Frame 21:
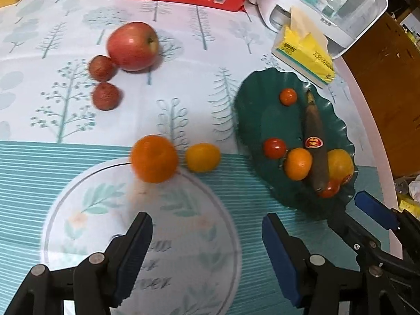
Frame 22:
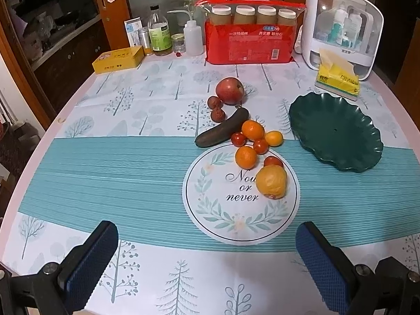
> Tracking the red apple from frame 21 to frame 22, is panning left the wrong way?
Yes
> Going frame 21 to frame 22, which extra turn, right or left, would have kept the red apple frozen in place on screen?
Right
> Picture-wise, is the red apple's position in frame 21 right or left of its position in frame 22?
Left
